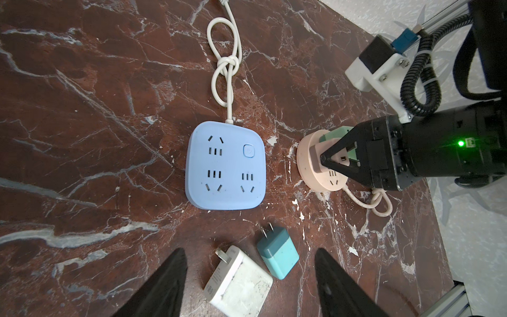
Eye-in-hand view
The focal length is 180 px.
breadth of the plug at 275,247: 4.5 cm
